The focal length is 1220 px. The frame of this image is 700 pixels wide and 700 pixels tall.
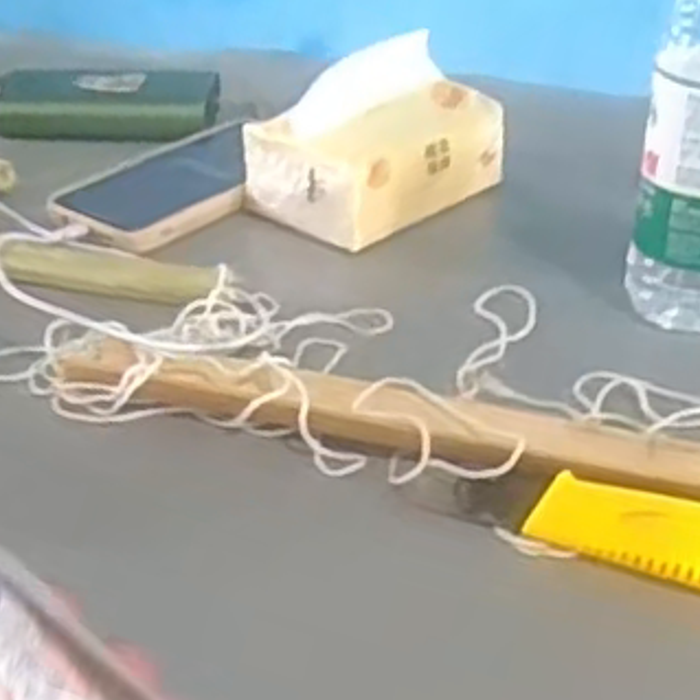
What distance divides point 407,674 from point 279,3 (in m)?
1.060

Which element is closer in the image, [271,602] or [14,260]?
[271,602]

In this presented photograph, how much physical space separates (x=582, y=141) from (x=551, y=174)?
1.49 inches

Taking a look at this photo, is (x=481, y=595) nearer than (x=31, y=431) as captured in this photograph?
Yes

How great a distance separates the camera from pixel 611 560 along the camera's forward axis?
449 millimetres

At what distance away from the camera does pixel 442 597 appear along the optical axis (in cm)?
45.4

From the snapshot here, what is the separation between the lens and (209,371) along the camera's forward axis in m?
0.540

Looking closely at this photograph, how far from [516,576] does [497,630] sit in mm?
22

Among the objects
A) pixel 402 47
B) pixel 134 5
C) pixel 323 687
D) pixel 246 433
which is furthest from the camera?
pixel 134 5

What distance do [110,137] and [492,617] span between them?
1.577 ft

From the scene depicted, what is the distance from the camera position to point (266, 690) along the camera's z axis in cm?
43.3

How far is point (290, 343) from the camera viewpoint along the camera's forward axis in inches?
22.85

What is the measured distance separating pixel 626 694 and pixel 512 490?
8.6 cm

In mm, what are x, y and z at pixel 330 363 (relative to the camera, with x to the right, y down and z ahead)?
(-9, 6, 564)

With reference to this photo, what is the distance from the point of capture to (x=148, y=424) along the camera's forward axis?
52.6 cm

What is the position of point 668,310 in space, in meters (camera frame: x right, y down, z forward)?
(0.157, -0.019, 0.598)

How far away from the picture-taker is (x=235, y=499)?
0.486 meters

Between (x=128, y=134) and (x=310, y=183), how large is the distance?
20.7cm

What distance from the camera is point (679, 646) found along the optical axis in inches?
17.27

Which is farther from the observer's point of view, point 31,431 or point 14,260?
point 14,260

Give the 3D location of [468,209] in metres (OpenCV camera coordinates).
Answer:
(0.069, -0.081, 0.708)

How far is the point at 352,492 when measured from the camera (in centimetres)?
48.9

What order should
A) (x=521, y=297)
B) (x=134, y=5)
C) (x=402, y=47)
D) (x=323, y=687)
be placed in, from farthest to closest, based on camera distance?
(x=134, y=5) > (x=402, y=47) > (x=521, y=297) > (x=323, y=687)
